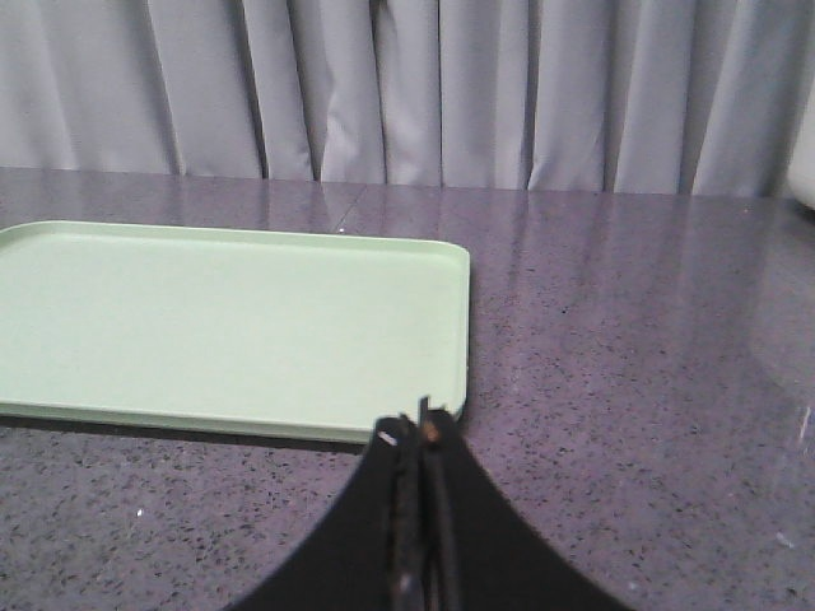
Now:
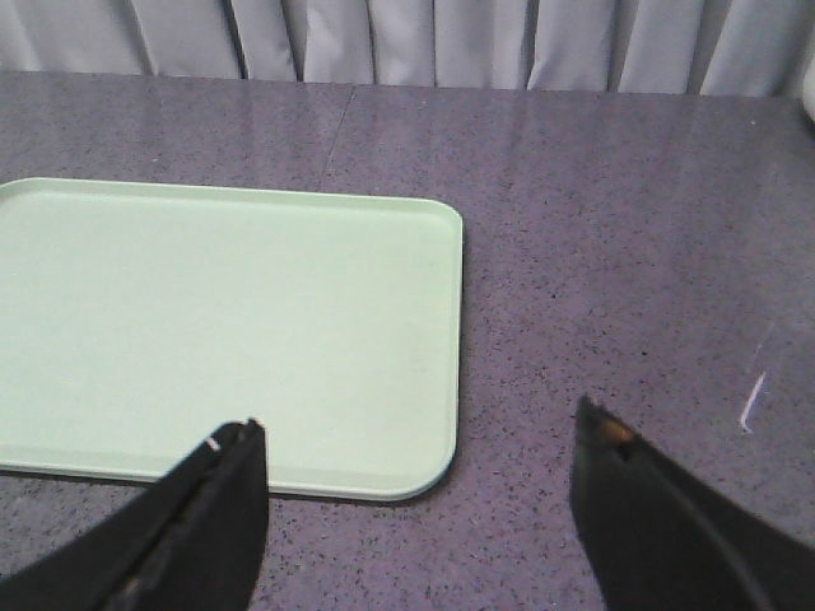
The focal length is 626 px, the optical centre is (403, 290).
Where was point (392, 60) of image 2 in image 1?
[403, 161]
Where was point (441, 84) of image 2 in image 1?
[447, 184]
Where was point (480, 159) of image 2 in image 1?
[485, 227]
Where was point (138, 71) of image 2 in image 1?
[166, 171]
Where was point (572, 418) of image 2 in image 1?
[590, 395]
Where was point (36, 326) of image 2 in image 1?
[32, 315]
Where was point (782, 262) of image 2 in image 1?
[794, 295]
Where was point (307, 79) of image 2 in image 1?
[323, 178]
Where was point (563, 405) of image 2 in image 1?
[580, 386]
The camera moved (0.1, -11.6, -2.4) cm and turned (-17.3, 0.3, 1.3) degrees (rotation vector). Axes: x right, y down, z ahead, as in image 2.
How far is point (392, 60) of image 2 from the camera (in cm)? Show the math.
Match in image 1: (403, 161)
Lens distortion: small
With the camera's turn undone = (403, 161) rotated by (17.3, -0.3, -1.3) degrees = (394, -56)
Parallax in y = -56 - 60 = -116 px
Pixels from centre = -56 - 290 = -346 px
Depth = (focal length · move down - pixels from centre · move ahead) / parallax = (626 · (-11.6) - (-346) · (-2.4)) / (-116) = (-7261.6 - 830.4) / (-116) = -8092 / (-116) = 69.8 cm
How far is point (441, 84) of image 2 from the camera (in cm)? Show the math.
Match in image 1: (447, 184)
Lens distortion: small
With the camera's turn undone = (447, 184) rotated by (17.3, -0.3, -1.3) degrees = (443, -29)
Parallax in y = -29 - 84 = -113 px
Pixels from centre = -29 - 290 = -319 px
Depth = (focal length · move down - pixels from centre · move ahead) / parallax = (626 · (-11.6) - (-319) · (-2.4)) / (-113) = (-7261.6 - 765.6) / (-113) = -8027.2 / (-113) = 71.0 cm
